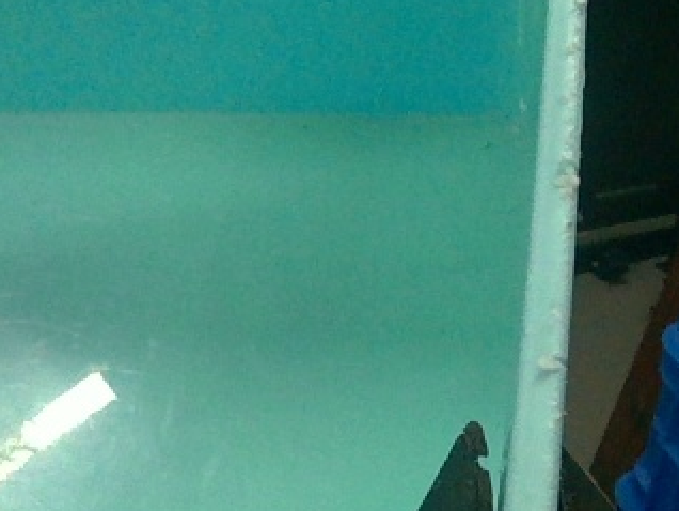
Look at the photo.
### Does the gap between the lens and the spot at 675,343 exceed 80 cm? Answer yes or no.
No.

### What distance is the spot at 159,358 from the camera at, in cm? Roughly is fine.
~19 cm.

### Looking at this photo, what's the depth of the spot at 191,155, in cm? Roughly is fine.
~21 cm.

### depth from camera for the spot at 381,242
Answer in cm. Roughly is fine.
~20 cm.

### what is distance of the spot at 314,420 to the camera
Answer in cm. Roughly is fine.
~18 cm.

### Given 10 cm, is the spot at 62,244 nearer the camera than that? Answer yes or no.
No.

